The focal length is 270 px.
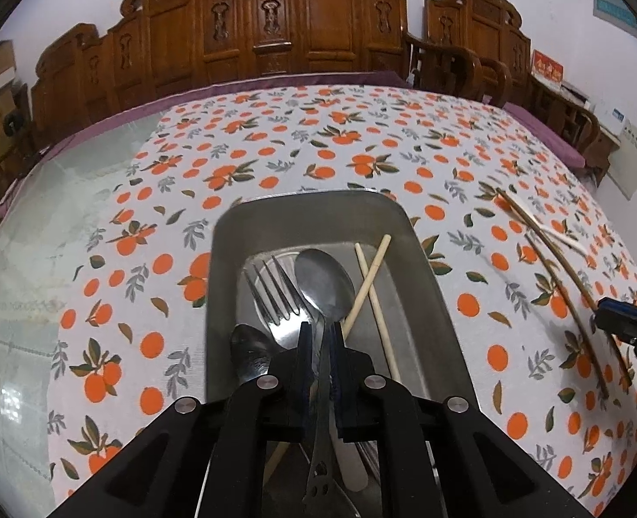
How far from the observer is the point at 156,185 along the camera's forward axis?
27.8cm

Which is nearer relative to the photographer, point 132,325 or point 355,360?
point 355,360

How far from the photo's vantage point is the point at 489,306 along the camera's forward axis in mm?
183

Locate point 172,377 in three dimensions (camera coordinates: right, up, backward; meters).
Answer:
(-0.100, -0.081, -0.150)

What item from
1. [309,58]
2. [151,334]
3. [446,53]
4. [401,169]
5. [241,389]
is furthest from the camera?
[309,58]

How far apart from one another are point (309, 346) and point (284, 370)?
0.055 feet

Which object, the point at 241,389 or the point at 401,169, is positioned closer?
the point at 241,389

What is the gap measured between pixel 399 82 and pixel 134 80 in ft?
3.960

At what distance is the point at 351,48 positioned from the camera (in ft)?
2.904

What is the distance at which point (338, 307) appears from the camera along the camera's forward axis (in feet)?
0.497

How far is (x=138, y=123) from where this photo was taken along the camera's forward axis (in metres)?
0.434

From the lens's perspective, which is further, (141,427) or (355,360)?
(141,427)

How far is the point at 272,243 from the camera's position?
0.656 ft

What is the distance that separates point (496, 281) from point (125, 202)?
412 millimetres

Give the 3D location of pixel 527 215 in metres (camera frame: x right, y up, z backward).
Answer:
(0.230, 0.049, -0.225)

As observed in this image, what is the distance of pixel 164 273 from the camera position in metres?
0.201

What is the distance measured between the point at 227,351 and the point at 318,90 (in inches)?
20.48

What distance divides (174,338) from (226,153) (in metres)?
0.243

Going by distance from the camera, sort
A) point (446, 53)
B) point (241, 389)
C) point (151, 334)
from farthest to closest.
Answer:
point (446, 53), point (151, 334), point (241, 389)

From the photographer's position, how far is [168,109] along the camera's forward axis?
0.447m

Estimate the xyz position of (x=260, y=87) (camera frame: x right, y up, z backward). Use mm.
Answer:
(-214, 625, -813)

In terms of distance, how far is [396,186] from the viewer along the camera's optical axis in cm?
27.0

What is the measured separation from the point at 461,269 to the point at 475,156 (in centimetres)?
23.0
